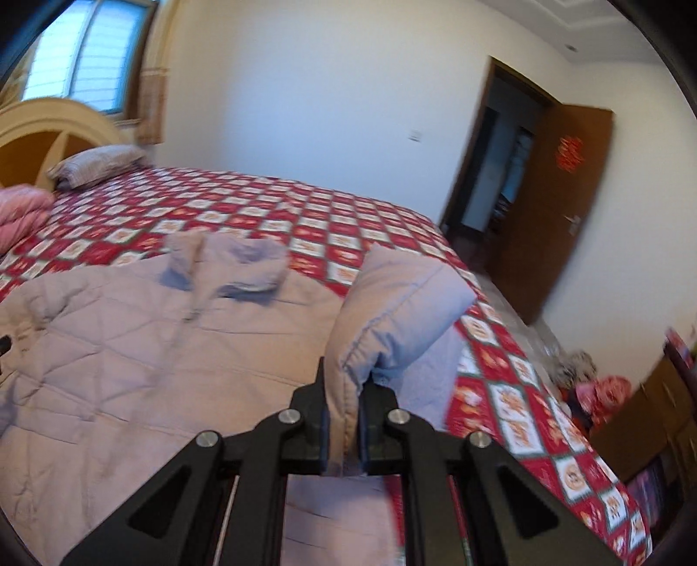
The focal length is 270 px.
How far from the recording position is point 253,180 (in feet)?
3.766

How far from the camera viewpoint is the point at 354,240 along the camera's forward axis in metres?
0.710

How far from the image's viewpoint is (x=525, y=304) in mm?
1925

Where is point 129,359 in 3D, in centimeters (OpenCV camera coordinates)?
(-22.8, 6.7, 21.7)

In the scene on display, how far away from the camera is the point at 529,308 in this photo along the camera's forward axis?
1.862 metres

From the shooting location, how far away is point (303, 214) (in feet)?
2.688

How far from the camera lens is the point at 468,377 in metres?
0.355

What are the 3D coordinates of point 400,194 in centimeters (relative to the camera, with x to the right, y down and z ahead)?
(50.7, -87.3, 208.4)

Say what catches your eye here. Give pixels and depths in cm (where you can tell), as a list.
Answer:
- floor (534, 338): 162.8 cm
- open wooden door (553, 209): 160.6 cm
- wooden dresser (649, 413)

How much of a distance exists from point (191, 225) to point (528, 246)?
2508mm

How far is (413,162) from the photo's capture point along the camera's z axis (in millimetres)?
1936

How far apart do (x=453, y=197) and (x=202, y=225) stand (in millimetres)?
2142

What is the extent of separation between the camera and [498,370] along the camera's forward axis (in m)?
0.380

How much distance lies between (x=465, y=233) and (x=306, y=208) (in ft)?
10.820

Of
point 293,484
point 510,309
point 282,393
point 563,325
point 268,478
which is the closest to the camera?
point 268,478

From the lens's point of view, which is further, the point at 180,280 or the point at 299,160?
the point at 299,160

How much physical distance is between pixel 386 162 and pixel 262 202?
58.18 inches

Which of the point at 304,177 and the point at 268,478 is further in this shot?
the point at 304,177
